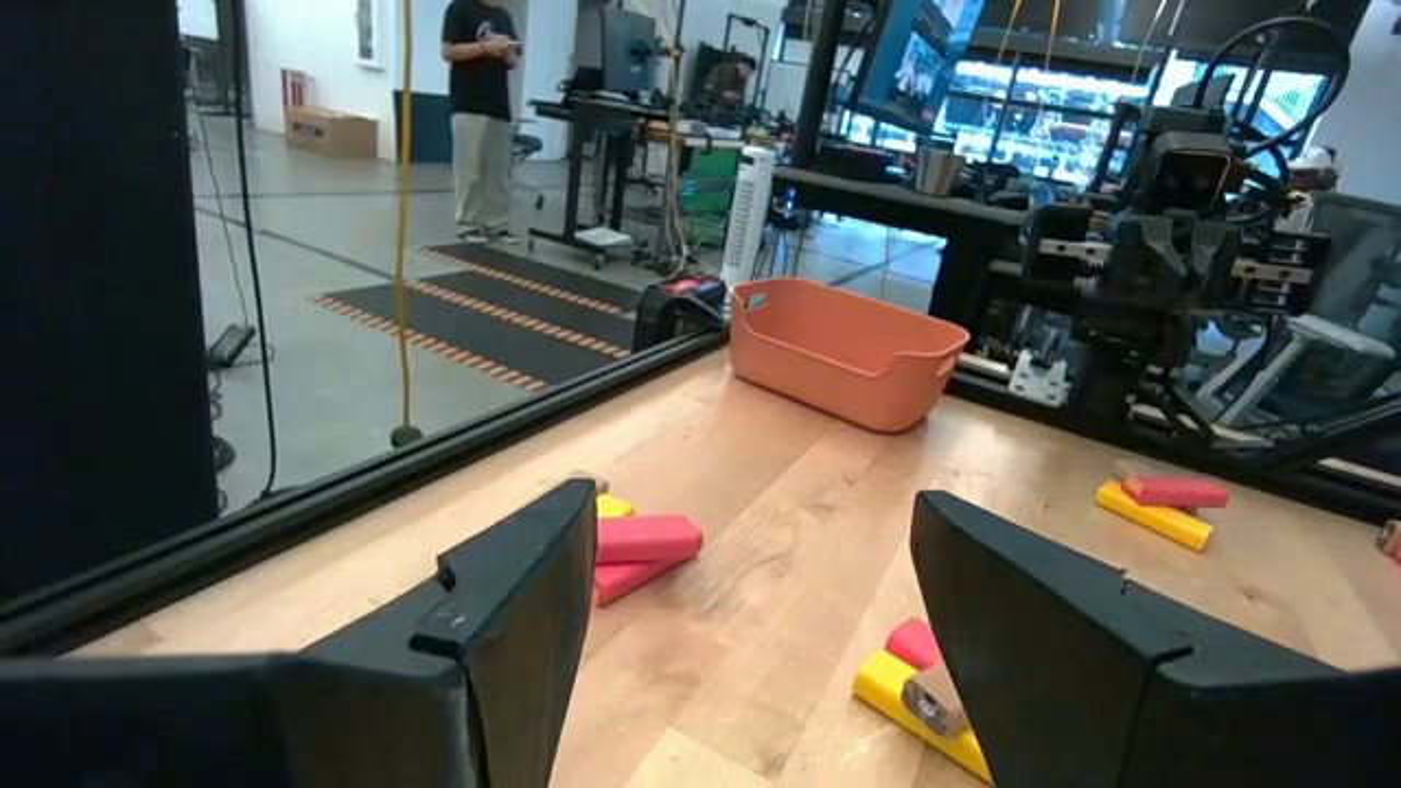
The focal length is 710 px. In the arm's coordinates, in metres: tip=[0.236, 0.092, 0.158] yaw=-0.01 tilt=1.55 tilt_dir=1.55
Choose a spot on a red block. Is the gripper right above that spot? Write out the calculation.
Red block: at (653, 537)
Where the gripper would land: below the picture
Offset right in the picture ≈ -0.017 m
Offset up in the picture ≈ 0.214 m
Picture right, in the arm's axes = (cos(yaw), sin(yaw)) = (cos(-0.01), sin(-0.01)) = (1.000, -0.010)
Picture up, in the arm's axes = (-sin(yaw), cos(yaw)) = (0.010, 1.000)
Move = offset right × picture right + offset up × picture up = -0.017 × (1.000, -0.010) + 0.214 × (0.010, 1.000) = (-0.015, 0.214) m
New position = tip + move = (0.236, 0.092) + (-0.015, 0.214) = (0.221, 0.306) m
Distance to move = √((-0.015)² + 0.214²) = 0.215 m
Lined up (within 0.02 m)? 0.215 ≥ 0.02, so no
